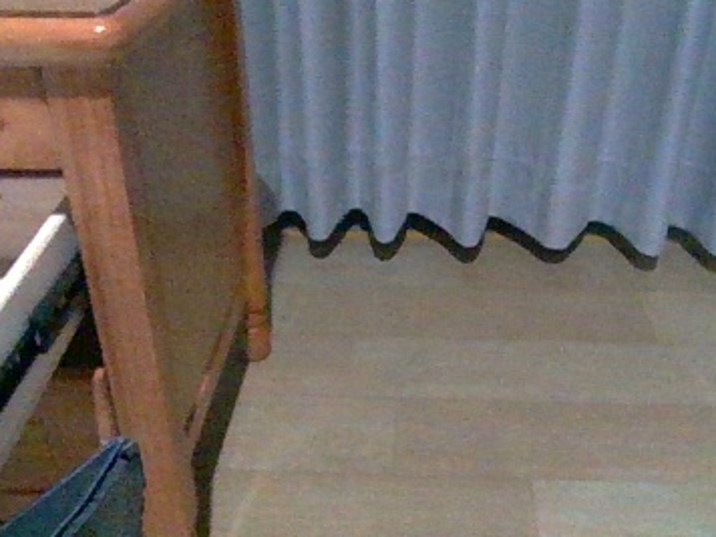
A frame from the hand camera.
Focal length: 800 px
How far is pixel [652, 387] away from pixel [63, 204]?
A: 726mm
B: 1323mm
A
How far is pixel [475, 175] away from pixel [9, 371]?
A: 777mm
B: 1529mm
A
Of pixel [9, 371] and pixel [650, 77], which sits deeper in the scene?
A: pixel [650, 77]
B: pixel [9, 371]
A
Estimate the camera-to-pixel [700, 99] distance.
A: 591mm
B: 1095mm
B
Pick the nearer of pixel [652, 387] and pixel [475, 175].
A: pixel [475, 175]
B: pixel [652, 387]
B
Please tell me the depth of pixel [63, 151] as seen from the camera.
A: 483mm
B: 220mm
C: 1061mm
A
